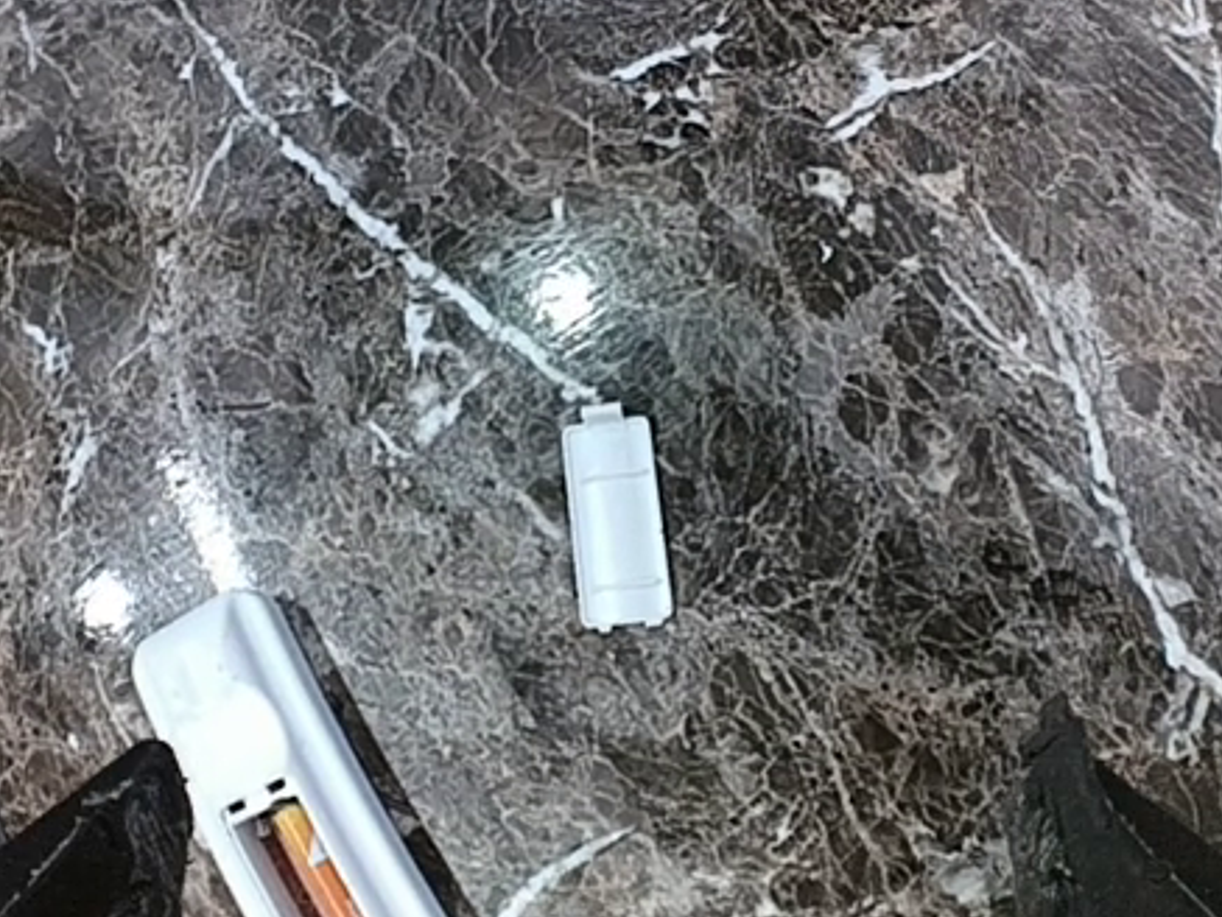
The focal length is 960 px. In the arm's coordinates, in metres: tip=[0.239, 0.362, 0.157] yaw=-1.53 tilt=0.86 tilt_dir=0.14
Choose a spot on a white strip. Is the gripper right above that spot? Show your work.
White strip: pixel (376, 227)
Going straight down, the gripper lands at: (662, 751)
Gap right in the image ≈ -0.087 m
Gap up in the image ≈ 0.155 m
Image right, in the arm's axes = (cos(yaw), sin(yaw)) = (cos(-1.53), sin(-1.53)) = (0.041, -0.999)
Image up, in the arm's axes = (-sin(yaw), cos(yaw)) = (0.999, 0.041)
Move = gap right × image right + gap up × image up = -0.087 × (0.041, -0.999) + 0.155 × (0.999, 0.041) = (0.151, 0.093) m
Target = tip + move = (0.239, 0.362) + (0.151, 0.093) = (0.390, 0.455) m
Length of the move = √(0.151² + 0.093²) = 0.177 m
Lined up (within 0.02 m)? 0.177 ≥ 0.02, so no
